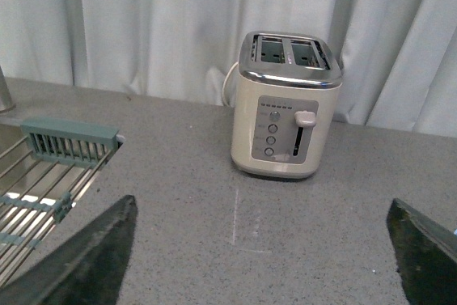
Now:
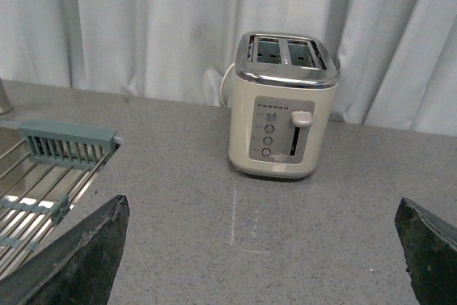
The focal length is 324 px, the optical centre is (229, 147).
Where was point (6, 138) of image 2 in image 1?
[8, 135]
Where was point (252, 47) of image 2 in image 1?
[256, 46]
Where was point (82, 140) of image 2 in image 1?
[85, 138]
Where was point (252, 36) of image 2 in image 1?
[256, 36]
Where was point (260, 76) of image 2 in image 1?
[263, 75]
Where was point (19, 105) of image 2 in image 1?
[21, 102]
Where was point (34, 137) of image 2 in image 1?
[36, 135]
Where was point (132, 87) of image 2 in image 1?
[134, 86]
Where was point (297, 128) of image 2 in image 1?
[300, 128]
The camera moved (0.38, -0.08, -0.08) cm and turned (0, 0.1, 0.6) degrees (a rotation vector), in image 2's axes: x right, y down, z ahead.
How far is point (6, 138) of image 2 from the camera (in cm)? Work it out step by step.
Match in image 1: (8, 135)
Lens distortion: small
Without the rotation = (8, 135) rotated by (0, -0.1, -0.6) degrees = (7, 137)
Disparity in x = 7 - 6 = 1 px, too small to triangulate
Depth ~ 66.6 cm
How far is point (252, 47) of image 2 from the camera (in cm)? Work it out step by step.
Match in image 1: (256, 46)
Lens distortion: small
Without the rotation = (256, 46) rotated by (0, -0.1, -0.6) degrees = (254, 46)
Disparity in x = 254 - 252 = 2 px, too small to triangulate
Depth ~ 54.0 cm
